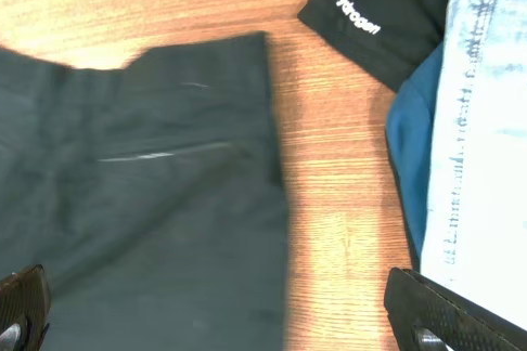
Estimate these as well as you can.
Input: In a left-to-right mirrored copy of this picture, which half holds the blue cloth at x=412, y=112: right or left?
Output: left
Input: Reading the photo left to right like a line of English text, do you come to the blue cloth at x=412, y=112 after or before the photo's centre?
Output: after
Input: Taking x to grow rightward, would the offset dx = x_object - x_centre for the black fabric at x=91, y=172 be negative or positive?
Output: negative
